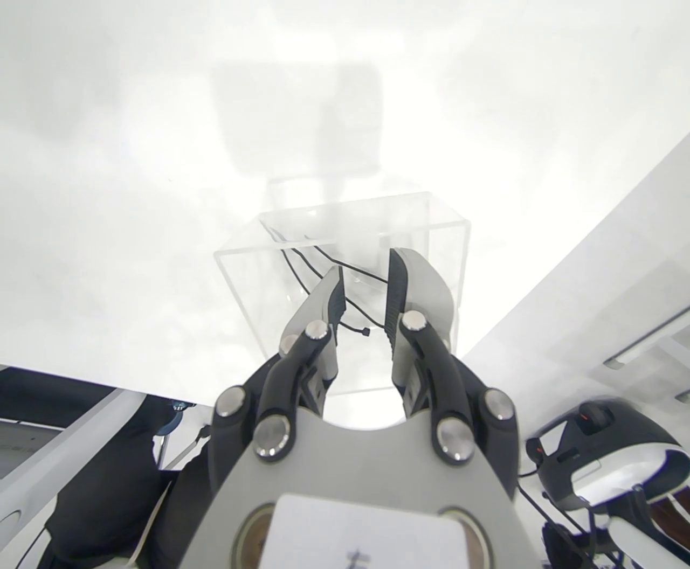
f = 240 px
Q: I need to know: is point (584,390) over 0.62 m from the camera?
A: yes
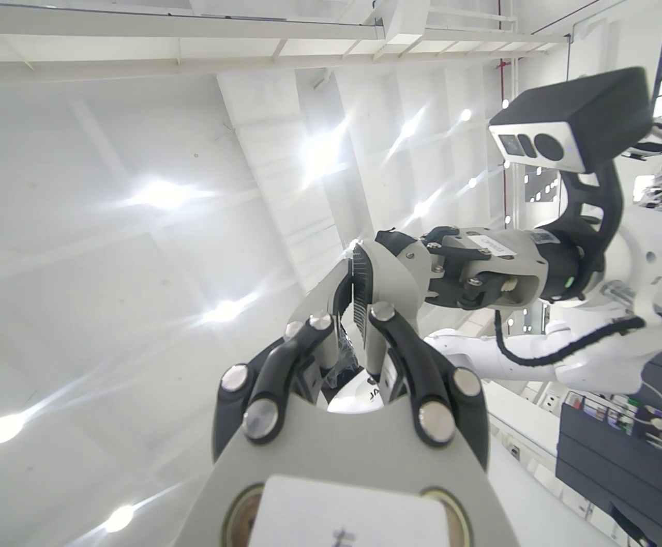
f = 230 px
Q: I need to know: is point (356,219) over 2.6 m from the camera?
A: yes
